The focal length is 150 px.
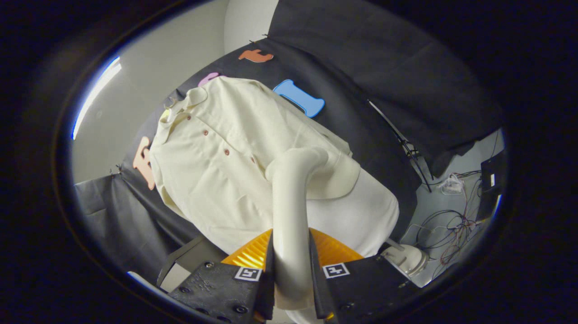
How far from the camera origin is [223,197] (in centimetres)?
29.3

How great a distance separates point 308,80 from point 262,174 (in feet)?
2.443

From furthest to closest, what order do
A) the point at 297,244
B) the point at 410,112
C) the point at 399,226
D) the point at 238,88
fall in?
1. the point at 399,226
2. the point at 410,112
3. the point at 238,88
4. the point at 297,244

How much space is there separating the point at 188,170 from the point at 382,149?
2.805ft

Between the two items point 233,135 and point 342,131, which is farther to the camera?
point 342,131

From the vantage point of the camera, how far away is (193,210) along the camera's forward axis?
28.2cm

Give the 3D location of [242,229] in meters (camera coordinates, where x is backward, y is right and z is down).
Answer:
(-0.280, -0.108, 0.153)

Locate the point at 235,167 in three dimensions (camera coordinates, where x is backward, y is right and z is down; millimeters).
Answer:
(-302, -123, -1)

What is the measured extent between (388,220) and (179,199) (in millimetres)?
509

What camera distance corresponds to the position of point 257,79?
0.714 m

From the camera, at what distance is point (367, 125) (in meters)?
0.688

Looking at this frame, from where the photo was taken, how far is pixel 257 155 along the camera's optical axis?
30.5 cm

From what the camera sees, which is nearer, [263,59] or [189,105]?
[189,105]

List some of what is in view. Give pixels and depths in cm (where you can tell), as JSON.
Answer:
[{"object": "pale grey floor", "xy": [469, 166]}, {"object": "garment steamer", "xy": [289, 211]}, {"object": "dark box", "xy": [492, 175]}, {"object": "cream button-front shirt", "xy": [212, 170], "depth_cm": 30.3}]

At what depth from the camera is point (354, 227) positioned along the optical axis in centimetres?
27.0

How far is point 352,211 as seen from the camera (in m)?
0.276

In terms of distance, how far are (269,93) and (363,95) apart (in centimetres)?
68.8

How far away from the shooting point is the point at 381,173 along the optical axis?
2.272 ft
